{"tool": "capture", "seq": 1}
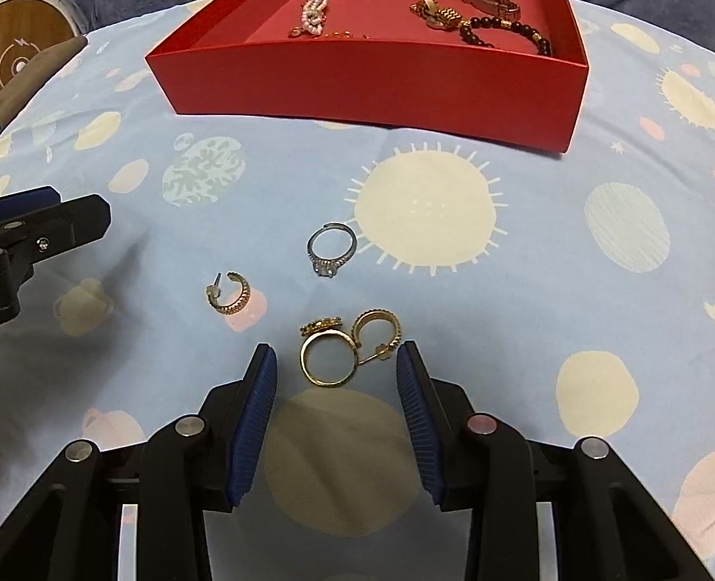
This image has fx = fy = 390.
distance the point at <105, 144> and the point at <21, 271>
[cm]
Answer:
18.1 centimetres
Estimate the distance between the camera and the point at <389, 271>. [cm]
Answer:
14.8 centimetres
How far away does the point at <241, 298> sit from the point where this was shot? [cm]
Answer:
15.0 centimetres
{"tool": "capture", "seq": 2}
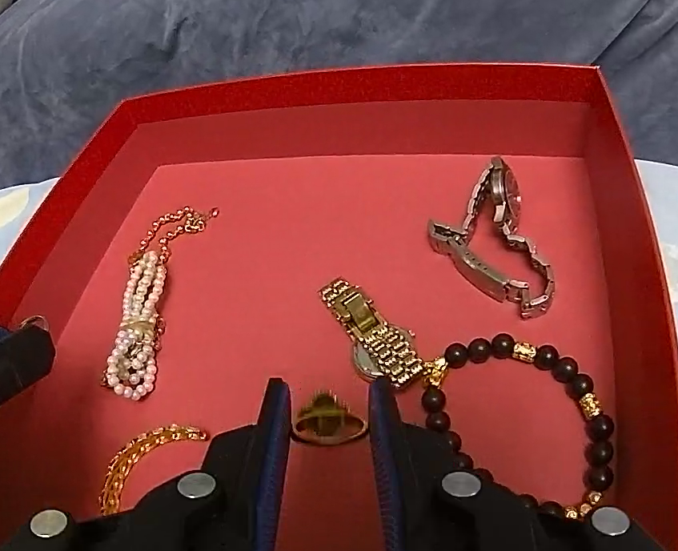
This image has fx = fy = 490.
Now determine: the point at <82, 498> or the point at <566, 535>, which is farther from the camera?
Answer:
the point at <82, 498>
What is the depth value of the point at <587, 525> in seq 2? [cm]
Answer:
6.6 centimetres
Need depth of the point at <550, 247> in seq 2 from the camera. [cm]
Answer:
18.1 centimetres
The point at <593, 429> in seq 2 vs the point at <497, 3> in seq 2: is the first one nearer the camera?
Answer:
yes
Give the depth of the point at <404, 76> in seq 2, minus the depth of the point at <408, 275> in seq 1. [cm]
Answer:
5.1 centimetres
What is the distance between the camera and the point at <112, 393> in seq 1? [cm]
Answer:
13.7 centimetres
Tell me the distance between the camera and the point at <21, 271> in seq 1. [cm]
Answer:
8.8 centimetres
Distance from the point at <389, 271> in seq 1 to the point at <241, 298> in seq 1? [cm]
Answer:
5.9 centimetres
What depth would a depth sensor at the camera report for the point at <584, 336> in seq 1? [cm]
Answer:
12.5 centimetres
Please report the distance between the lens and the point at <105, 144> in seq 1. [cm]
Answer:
21.9 centimetres
